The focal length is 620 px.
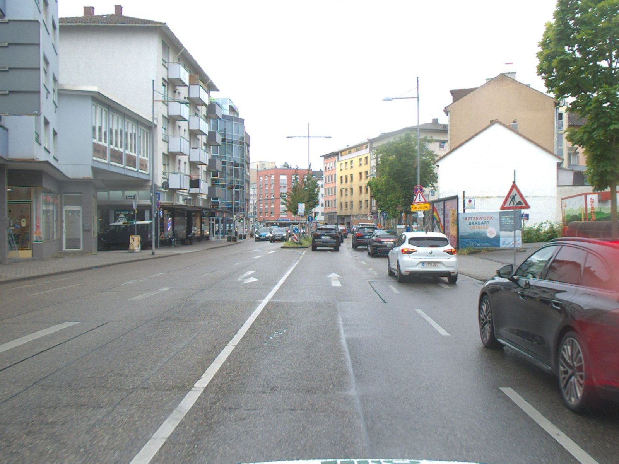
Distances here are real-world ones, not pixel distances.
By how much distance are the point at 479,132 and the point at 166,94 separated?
27254 millimetres

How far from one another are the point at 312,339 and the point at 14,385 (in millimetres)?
3885

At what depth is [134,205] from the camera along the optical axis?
157 feet

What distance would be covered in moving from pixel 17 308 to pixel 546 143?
57.0 m

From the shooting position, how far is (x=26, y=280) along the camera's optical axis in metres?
21.6

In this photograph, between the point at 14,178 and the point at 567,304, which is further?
the point at 14,178

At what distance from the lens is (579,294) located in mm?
5585

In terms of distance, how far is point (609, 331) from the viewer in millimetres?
4702

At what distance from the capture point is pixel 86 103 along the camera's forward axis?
36.0 m

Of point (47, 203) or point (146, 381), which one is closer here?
point (146, 381)

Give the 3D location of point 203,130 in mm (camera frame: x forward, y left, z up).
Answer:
(59316, 9996, 9099)

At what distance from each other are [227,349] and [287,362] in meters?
1.07

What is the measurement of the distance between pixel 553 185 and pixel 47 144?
4021 cm

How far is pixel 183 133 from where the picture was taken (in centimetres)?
5613

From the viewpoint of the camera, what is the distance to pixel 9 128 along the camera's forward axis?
25433mm

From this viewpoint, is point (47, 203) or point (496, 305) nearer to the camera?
point (496, 305)

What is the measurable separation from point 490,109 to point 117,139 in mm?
37984

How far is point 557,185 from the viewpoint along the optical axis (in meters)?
52.8

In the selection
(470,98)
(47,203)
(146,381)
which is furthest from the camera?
(470,98)

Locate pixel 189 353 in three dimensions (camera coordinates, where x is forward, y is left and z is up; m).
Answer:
(7.70, 1.46, -1.41)

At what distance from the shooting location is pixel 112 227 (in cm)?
4618

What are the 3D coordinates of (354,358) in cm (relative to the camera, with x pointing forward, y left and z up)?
(744, -54, -144)

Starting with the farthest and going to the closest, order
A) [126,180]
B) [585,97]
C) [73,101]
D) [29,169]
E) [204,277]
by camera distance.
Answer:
[126,180]
[73,101]
[29,169]
[204,277]
[585,97]
